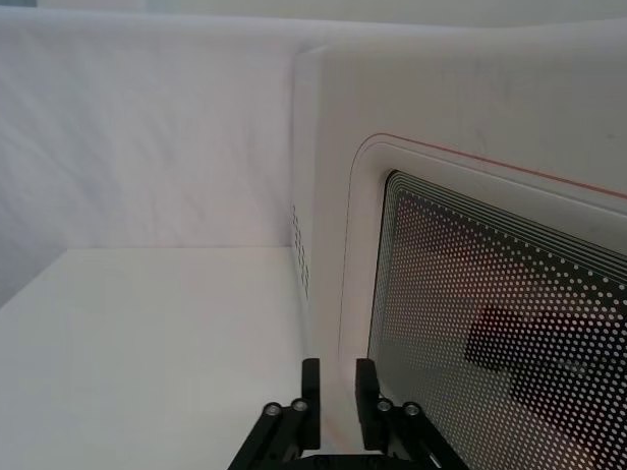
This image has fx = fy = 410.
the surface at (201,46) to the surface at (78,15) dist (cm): 13
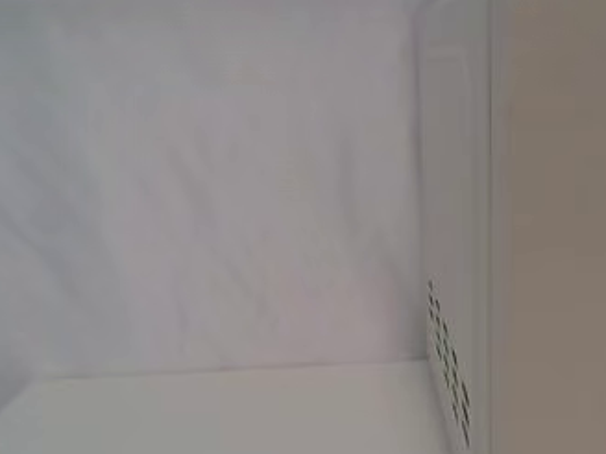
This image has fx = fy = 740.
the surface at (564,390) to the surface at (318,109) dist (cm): 33
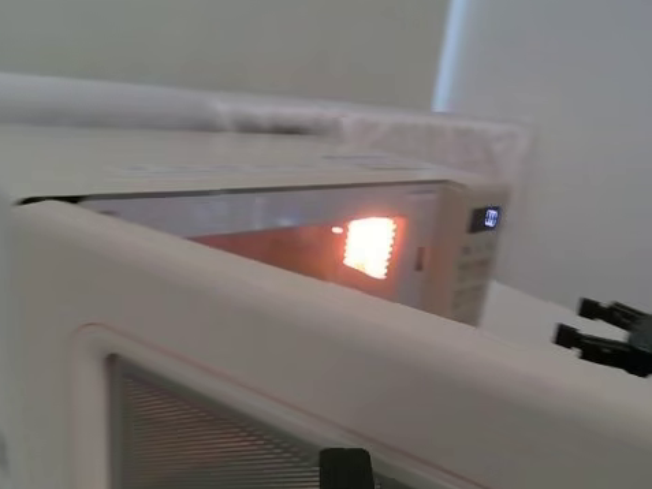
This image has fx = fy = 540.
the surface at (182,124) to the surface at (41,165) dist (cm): 30
